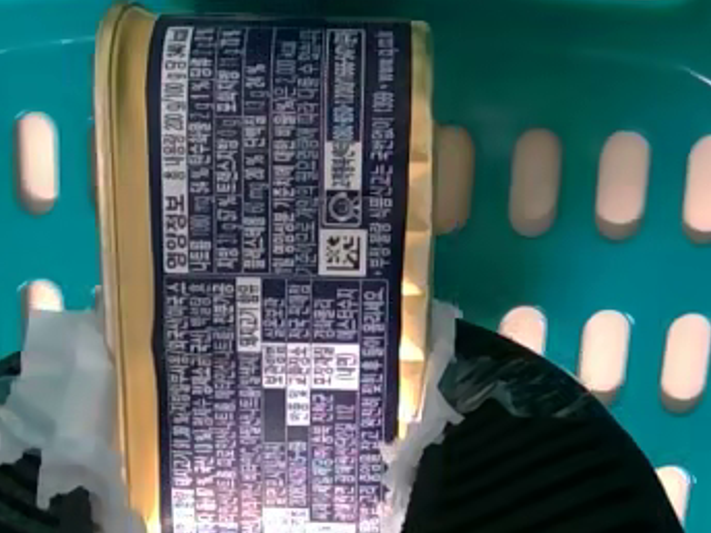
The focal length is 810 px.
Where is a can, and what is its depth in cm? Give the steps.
Pixel: (265, 143)
Edge pixels: (104, 285), (428, 285)
Apparent size = 428 - 104 = 324 px
Real size ~ 5.0 cm
Depth = focal length * real size / apparent size = 810 * 5.0 / 324 = 12.5 cm
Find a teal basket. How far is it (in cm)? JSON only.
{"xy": [705, 135], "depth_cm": 16.6}
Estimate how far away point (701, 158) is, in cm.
16.7
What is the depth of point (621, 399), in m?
0.183
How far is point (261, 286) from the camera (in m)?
0.125
